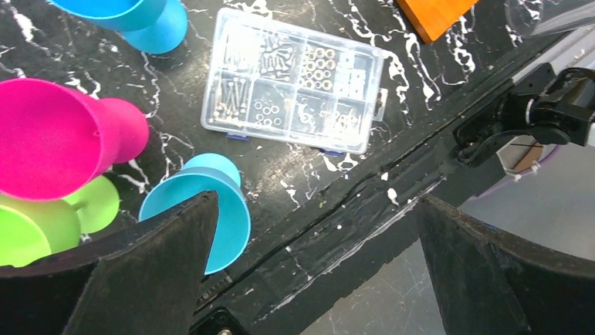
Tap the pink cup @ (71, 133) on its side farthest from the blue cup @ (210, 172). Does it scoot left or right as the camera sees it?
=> right
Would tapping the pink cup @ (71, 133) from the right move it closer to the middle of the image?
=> no
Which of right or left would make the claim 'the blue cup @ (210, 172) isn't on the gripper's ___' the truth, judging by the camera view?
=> right
